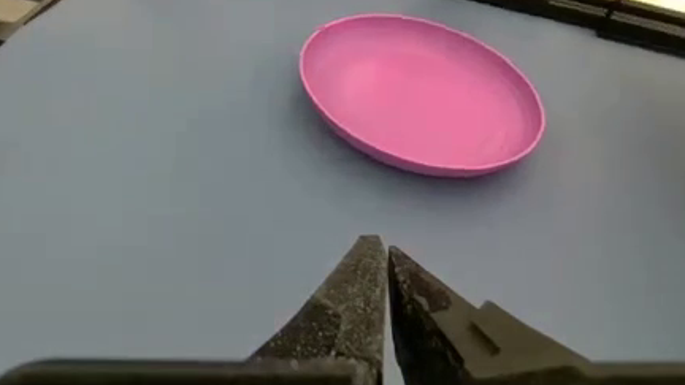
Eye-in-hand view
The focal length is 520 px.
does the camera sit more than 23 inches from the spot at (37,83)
no
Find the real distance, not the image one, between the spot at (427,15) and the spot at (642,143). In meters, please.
0.236 meters
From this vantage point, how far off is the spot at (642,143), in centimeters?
44.3 centimeters
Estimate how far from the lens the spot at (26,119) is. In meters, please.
0.318 meters
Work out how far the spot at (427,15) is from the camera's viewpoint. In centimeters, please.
52.9 centimeters
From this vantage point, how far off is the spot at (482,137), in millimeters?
393 millimeters
